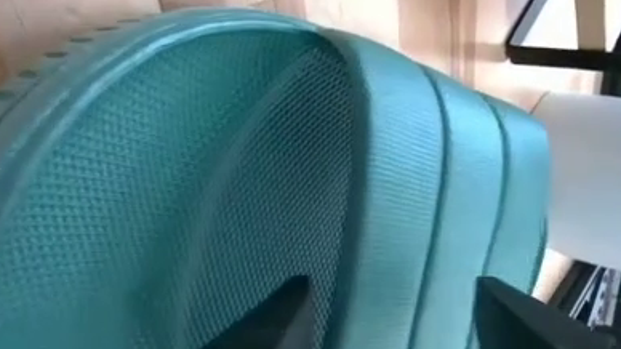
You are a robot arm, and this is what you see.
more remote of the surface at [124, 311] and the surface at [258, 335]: The surface at [124, 311]
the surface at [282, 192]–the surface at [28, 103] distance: 0.051 meters
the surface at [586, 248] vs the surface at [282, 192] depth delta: 0.157 meters
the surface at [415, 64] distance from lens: 0.114 meters
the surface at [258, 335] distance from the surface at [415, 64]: 0.068 meters
